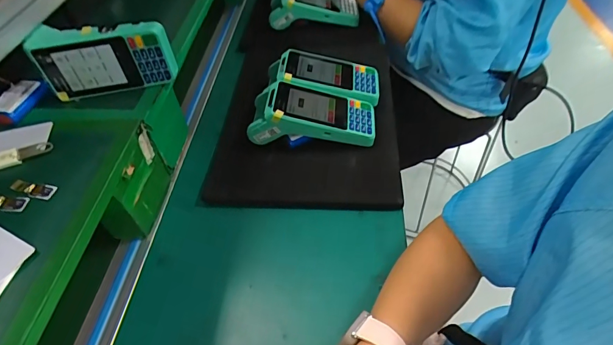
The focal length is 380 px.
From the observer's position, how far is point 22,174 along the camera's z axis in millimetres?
383

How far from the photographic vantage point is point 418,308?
1.050 feet

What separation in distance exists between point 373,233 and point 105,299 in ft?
0.997

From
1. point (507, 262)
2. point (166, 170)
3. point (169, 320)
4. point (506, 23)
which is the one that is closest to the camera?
point (507, 262)

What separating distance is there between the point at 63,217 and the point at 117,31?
21.5 cm

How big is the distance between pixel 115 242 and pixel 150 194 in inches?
2.76

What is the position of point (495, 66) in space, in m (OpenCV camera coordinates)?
(0.340, -0.191, 0.683)

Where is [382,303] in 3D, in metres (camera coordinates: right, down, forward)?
(0.067, 0.116, 0.336)

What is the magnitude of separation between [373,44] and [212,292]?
0.506 m

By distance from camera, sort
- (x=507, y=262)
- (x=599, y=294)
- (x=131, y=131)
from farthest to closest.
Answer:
(x=131, y=131), (x=507, y=262), (x=599, y=294)

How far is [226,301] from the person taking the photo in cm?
39.5

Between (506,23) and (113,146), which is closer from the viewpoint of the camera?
(113,146)

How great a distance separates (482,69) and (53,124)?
0.658 m

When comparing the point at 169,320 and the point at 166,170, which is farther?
the point at 166,170

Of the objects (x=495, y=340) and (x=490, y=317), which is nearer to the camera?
(x=495, y=340)

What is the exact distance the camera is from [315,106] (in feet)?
1.781

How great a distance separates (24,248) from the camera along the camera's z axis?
0.325m

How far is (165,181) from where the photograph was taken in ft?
1.611

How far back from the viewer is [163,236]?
454 millimetres

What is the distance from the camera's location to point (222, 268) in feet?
1.370

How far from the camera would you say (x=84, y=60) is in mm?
435

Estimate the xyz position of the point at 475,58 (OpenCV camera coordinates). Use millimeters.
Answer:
(285, -191, 637)

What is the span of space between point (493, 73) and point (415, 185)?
59.4 centimetres
